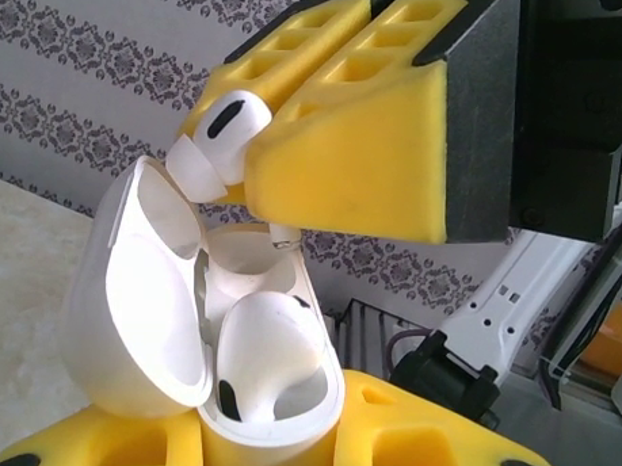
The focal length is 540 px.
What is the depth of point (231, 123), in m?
0.099
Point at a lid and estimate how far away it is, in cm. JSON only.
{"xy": [133, 347], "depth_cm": 6.2}
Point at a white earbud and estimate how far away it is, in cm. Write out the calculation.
Location: (271, 336)
Edges: (250, 422), (285, 294)
Span in pixels = √((285 − 250)² + (422 − 294)²) = 133 px
Actual span ≈ 1.8 cm
Distance from the camera = focal length × actual span / span in pixels = 540 × 1.8 / 133 = 7.3 cm
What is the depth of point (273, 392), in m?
0.073
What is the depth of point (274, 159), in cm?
9.5
